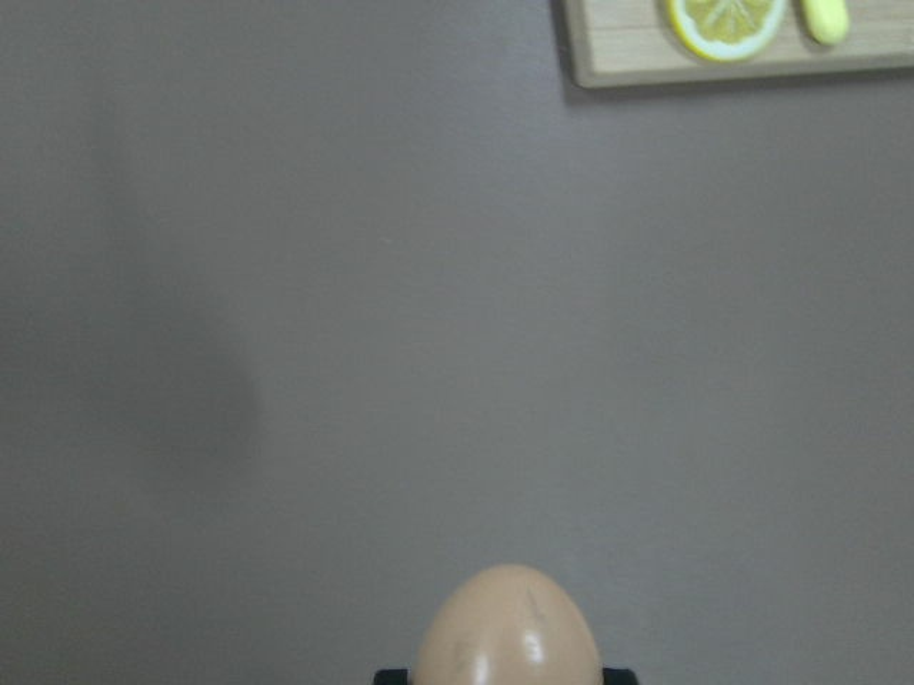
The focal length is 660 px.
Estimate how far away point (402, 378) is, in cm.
28.7
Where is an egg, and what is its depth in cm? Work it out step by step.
Position in the image: (509, 628)
Edge pixels: (432, 625), (587, 625)
Apparent span = 587 - 432 = 155 px
Real span ≈ 3.5 cm
Distance = focal length · real span / apparent span = 660 · 3.5 / 155 = 14.9 cm
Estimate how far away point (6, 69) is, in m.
0.252
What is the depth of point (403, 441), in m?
0.286
